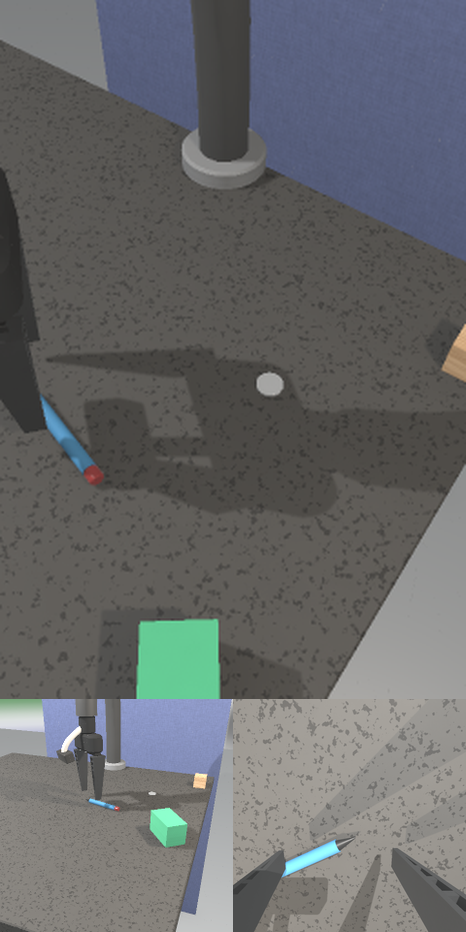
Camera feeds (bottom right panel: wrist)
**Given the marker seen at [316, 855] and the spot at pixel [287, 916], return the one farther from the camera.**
spot at pixel [287, 916]

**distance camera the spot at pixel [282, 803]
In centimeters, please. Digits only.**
12.2

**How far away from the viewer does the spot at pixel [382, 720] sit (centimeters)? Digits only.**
11.1

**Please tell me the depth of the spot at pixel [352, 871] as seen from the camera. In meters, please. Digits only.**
0.141

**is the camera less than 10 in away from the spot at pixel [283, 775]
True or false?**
True.

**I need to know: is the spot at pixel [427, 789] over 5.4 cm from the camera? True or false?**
True.

